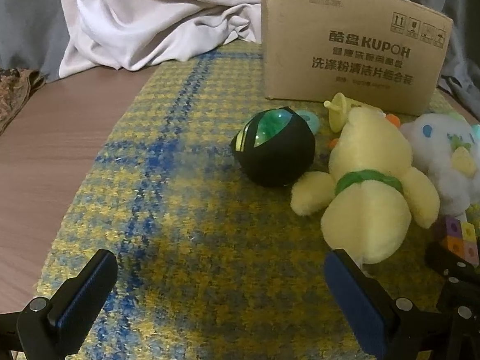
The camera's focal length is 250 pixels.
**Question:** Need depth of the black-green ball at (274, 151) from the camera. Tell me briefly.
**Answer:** Estimated at 16.7 cm.

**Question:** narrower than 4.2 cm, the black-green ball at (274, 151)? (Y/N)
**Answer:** N

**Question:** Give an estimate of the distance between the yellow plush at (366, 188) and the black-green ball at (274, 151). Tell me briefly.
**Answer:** Around 6.6 cm, point to point.

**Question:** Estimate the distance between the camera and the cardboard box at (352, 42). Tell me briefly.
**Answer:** Roughly 21.6 cm from the viewpoint.

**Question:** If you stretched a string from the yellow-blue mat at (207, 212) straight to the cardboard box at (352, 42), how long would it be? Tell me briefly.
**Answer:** My estimate is 23.1 cm.

